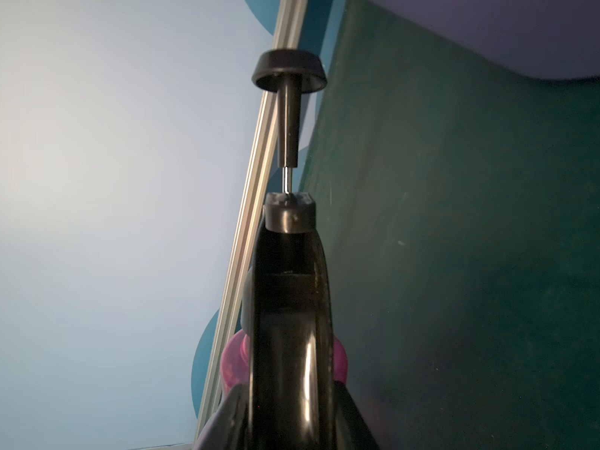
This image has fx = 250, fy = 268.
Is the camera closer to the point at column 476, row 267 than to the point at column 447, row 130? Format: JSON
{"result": true}
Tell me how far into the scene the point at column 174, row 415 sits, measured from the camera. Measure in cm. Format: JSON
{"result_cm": 47.8}
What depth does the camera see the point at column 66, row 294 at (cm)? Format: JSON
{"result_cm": 37.1}
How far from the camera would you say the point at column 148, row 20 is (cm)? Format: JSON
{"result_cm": 33.4}
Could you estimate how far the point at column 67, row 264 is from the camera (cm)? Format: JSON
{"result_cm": 36.3}
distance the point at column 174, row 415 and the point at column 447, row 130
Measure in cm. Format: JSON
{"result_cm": 62.9}
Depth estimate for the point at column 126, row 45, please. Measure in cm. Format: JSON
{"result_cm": 33.3}
